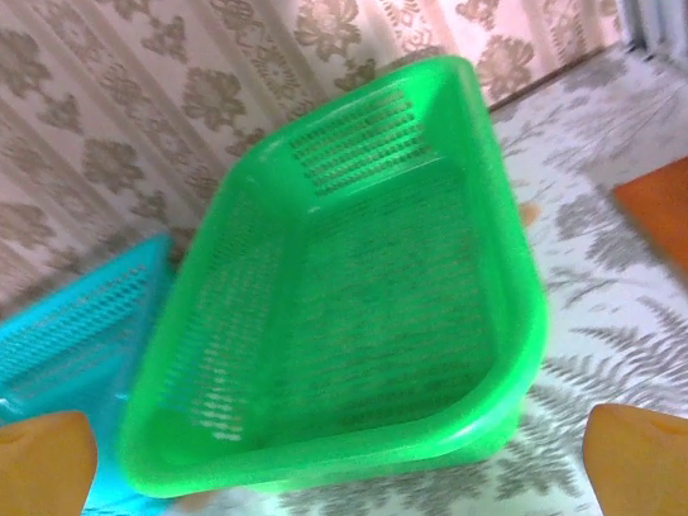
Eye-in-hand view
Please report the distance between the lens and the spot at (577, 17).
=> 0.507 meters.
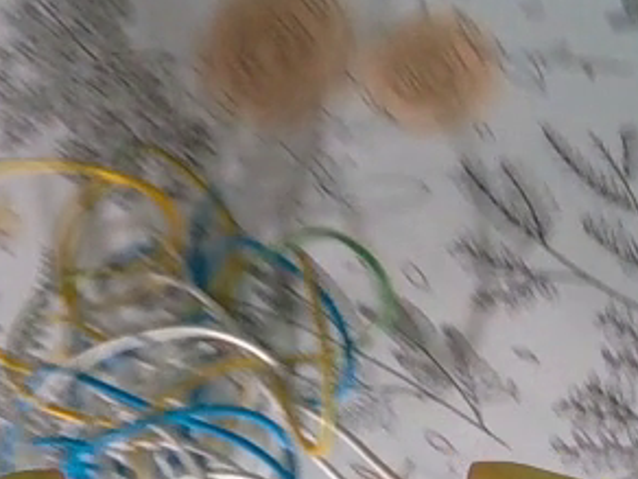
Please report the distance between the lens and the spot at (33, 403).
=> 0.231 meters.
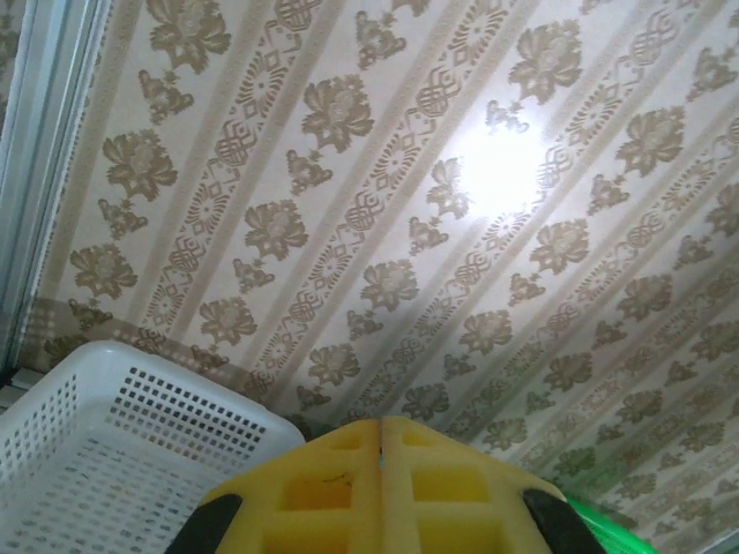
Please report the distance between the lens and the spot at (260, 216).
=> 0.463 meters.
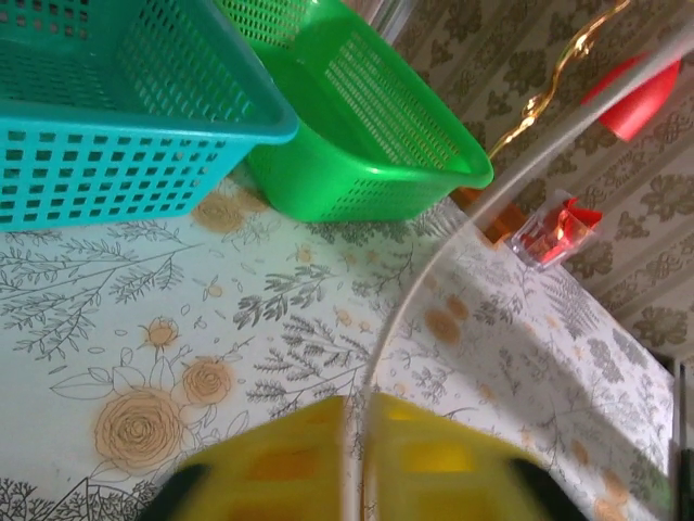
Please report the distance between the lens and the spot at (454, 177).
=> 0.367 meters.
